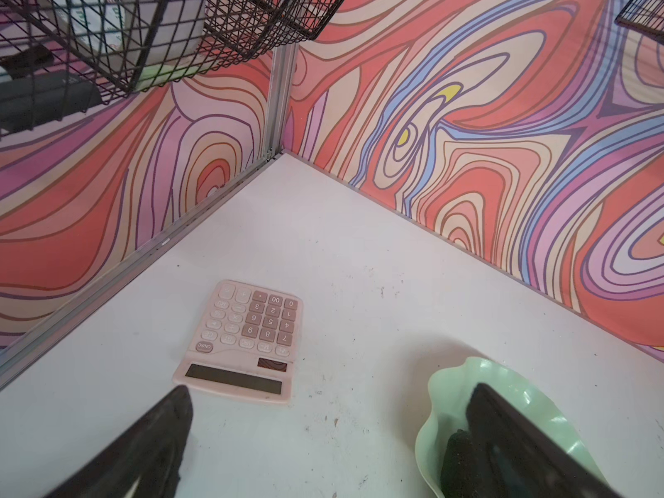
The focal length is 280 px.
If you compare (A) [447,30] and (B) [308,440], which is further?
(A) [447,30]

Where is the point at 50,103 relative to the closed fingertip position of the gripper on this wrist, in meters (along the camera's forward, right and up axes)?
(0.032, -0.129, 0.113)

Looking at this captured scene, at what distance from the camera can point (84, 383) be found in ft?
0.92

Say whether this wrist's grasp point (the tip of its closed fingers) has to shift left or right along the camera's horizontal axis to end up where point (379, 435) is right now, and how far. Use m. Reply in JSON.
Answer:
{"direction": "right", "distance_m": 0.059}

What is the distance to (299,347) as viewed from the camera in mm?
371

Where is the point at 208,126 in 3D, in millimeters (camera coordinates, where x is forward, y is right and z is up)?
(453, -204, 189)

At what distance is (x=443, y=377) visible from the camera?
0.34 meters

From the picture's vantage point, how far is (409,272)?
1.713 feet

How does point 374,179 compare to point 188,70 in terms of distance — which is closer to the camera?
point 188,70

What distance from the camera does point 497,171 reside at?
1.748ft

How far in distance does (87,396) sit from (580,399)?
0.68 meters

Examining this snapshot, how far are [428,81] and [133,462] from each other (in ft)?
1.90

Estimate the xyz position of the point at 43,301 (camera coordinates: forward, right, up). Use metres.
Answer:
(0.330, -0.347, -0.058)

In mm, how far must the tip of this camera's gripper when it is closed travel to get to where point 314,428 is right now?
265

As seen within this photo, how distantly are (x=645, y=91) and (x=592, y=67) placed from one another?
0.08 m

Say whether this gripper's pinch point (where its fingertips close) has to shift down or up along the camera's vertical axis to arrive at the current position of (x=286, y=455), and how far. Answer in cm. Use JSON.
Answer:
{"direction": "down", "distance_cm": 15.3}

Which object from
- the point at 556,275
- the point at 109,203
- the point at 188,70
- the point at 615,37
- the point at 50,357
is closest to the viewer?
the point at 188,70

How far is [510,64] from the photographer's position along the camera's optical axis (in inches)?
17.37

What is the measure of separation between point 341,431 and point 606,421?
445mm

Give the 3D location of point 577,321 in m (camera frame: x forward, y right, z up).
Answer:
(0.581, 0.503, -0.138)

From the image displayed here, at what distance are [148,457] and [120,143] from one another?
0.37m

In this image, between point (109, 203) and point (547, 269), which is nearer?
point (109, 203)

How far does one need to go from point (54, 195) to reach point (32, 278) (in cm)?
9.6

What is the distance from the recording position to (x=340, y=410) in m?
0.34

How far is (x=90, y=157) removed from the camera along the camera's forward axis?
303mm

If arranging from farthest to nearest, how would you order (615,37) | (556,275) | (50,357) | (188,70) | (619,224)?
(556,275)
(619,224)
(615,37)
(50,357)
(188,70)

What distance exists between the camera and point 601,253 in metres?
0.54
